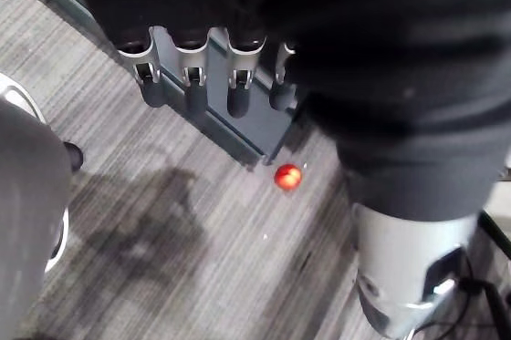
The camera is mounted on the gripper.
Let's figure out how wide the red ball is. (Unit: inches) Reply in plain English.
That'd be about 2.5 inches.
